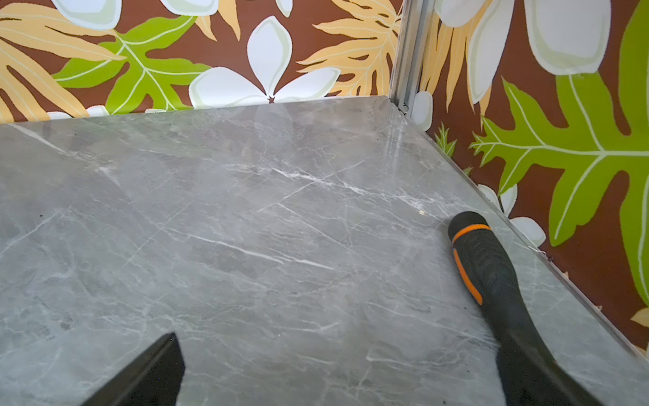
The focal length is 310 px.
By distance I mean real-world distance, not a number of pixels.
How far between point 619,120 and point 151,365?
1.082 feet

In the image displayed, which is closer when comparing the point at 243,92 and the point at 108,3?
the point at 108,3

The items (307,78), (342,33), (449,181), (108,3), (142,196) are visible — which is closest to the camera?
(142,196)

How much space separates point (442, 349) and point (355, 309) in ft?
0.20

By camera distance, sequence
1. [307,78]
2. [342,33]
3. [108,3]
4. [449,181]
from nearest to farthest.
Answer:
[449,181]
[108,3]
[342,33]
[307,78]

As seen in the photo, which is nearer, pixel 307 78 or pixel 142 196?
pixel 142 196

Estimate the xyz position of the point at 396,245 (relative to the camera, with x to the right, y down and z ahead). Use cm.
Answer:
(6.2, 3.3, 27.2)

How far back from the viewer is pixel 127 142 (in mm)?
367

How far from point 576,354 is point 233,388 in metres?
0.22

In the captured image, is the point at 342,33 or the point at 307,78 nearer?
the point at 342,33

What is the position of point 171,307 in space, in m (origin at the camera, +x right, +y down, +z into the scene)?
(-0.103, 0.065, 0.225)

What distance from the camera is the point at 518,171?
34.1 centimetres

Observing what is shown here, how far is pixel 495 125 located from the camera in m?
0.36

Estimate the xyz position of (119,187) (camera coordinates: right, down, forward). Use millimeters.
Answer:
(-196, -15, 310)

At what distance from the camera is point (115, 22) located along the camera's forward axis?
0.38 m

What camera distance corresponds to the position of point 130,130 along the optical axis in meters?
0.39

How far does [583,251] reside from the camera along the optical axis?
0.29 meters

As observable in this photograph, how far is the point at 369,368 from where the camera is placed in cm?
20.1

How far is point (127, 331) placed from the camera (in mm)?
213

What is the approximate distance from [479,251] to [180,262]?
0.22 metres

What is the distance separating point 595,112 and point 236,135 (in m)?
0.36

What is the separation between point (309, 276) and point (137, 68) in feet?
1.20

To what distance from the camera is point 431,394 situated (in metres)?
0.19
